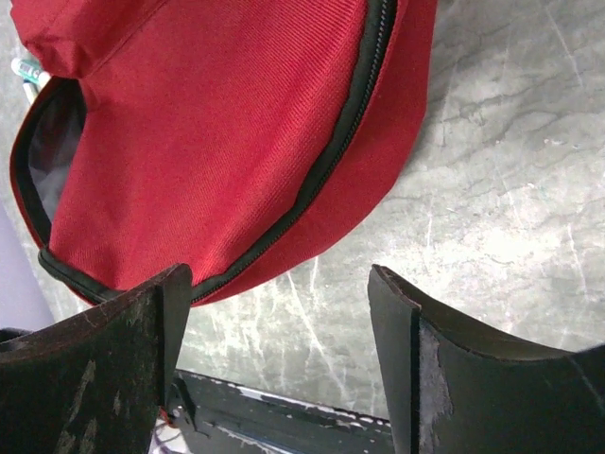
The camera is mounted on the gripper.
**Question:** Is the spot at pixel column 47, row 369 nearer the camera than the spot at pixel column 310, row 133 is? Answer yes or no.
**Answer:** Yes.

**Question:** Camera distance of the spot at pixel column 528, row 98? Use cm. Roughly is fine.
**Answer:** 18

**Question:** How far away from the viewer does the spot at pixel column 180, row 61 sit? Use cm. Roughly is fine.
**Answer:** 24

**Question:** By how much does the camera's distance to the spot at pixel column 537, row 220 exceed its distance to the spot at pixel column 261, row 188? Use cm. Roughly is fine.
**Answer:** 5

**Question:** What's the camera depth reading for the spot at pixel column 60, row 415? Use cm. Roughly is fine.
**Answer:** 7

